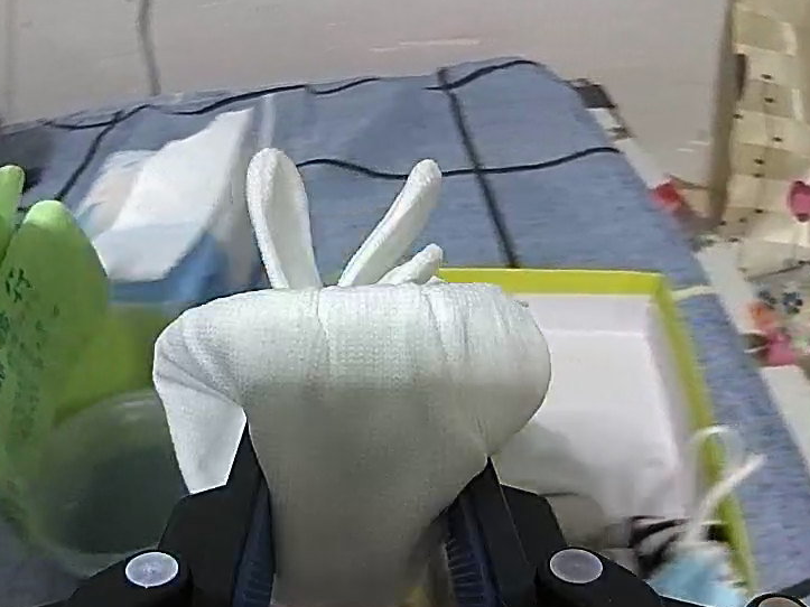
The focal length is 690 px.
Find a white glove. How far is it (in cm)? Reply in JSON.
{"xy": [373, 393], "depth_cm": 9.6}
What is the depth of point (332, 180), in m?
0.446
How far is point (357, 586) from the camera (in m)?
0.106
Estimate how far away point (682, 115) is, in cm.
65.3
